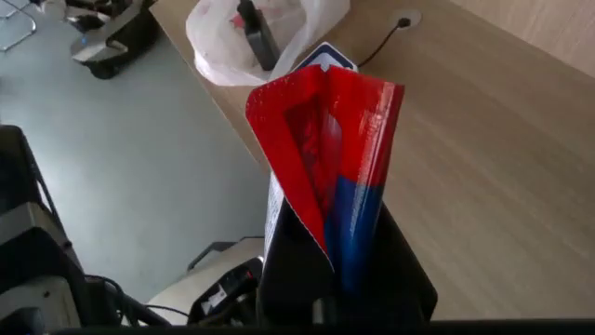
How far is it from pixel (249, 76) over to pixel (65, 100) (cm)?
roughly 209.8 centimeters
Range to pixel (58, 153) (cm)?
182.0 centimeters, roughly.
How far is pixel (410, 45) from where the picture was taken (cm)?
The depth is 55.9 centimeters.
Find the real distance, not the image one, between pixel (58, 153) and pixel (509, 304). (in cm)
It comes to 225.8 centimeters.
